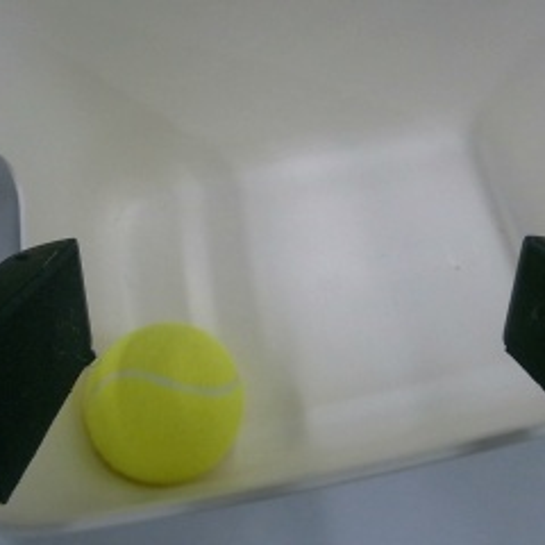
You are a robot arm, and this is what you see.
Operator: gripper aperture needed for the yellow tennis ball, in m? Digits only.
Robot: 0.068
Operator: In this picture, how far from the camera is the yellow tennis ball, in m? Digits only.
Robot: 0.205
